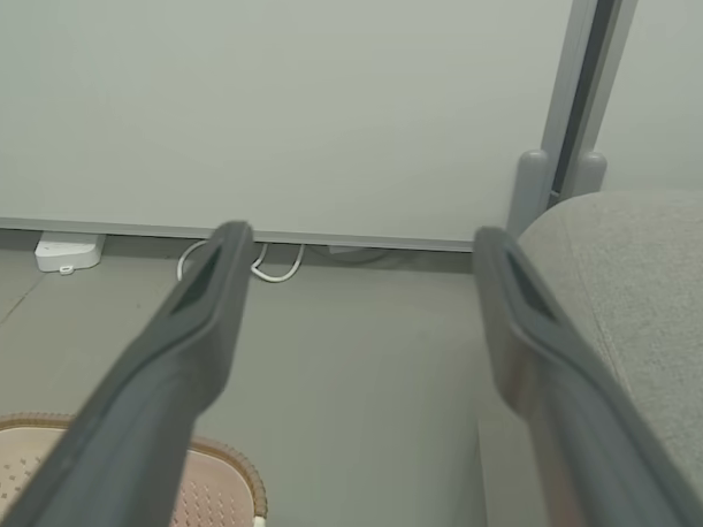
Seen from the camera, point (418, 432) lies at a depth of 0.694 m.
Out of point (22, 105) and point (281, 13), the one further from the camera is point (22, 105).
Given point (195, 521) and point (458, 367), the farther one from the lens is point (458, 367).
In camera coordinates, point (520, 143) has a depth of 0.755 m.
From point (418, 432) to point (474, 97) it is 0.428 m.
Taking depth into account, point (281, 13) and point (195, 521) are 0.561 m apart.
